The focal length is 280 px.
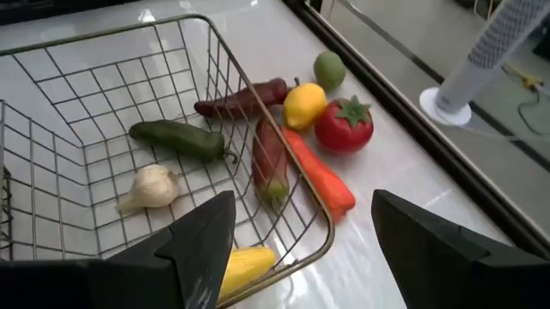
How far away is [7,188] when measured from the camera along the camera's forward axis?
1.003 ft

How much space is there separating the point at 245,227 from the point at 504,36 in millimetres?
1456

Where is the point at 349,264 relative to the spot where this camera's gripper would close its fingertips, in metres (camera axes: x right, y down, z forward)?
(0.063, 0.094, 0.179)

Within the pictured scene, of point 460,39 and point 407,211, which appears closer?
point 407,211

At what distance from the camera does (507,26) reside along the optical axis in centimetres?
115.5

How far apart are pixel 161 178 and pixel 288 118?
165mm

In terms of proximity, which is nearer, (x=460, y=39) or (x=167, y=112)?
(x=167, y=112)

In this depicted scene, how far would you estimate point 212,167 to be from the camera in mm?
341

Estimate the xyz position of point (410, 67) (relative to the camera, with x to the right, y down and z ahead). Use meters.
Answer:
(0.855, -0.574, 1.808)

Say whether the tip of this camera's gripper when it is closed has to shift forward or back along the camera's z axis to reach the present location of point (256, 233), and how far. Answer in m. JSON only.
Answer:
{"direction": "forward", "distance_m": 0.190}

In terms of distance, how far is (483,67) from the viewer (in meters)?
1.309

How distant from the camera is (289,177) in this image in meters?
0.336

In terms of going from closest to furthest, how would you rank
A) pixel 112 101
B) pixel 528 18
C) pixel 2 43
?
pixel 112 101 → pixel 2 43 → pixel 528 18

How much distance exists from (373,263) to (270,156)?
157mm

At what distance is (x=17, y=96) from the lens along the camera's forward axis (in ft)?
1.269

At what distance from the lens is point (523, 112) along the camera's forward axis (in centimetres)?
162.7

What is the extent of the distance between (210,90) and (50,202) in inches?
9.37

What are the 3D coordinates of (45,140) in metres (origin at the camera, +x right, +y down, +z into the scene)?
(-0.295, -0.020, 0.350)

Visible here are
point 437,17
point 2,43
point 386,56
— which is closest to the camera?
point 2,43

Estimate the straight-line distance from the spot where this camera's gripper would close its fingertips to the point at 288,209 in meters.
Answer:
0.213

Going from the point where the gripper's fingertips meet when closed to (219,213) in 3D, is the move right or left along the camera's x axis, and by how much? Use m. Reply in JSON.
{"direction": "left", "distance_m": 0.028}

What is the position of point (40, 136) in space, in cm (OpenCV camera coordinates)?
(-30.3, -2.4, 35.3)

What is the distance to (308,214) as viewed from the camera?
1.038 feet

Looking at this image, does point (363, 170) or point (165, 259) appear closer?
point (165, 259)

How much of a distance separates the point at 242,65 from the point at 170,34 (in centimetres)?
15.1

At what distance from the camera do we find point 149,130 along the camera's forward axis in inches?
13.17
